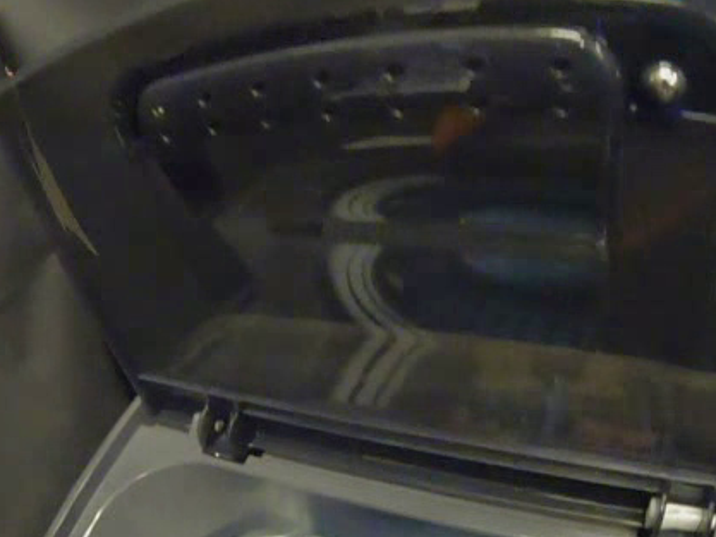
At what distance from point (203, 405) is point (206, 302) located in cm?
8.6

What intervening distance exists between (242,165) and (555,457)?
0.589 feet

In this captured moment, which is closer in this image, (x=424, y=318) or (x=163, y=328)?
(x=424, y=318)

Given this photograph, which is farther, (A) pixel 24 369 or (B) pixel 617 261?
(A) pixel 24 369

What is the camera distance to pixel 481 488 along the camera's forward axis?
0.723 feet

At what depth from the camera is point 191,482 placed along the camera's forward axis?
281mm

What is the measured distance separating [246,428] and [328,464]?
5.5 cm

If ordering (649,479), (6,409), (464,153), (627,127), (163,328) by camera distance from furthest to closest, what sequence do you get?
(6,409) → (163,328) → (649,479) → (464,153) → (627,127)

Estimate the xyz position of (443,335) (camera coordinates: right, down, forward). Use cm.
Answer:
(3.2, 2.8, 20.7)

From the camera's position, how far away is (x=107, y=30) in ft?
0.553

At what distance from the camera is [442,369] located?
0.713ft

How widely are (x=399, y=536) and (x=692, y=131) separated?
222 millimetres

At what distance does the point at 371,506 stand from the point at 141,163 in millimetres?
194

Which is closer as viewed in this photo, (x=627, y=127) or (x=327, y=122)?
(x=627, y=127)

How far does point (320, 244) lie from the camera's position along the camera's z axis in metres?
0.204

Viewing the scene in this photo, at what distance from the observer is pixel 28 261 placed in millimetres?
584

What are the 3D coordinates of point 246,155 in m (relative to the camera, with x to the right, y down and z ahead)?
(-0.038, -0.046, 0.189)

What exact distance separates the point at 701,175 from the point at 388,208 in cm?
9.6

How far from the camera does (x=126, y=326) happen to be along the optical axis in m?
0.291

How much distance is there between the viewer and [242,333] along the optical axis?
10.09 inches

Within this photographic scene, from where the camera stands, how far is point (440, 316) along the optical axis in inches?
7.96

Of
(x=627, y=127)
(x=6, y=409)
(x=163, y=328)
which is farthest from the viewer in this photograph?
(x=6, y=409)

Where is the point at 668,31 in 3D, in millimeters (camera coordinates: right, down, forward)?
(74, -75, 115)
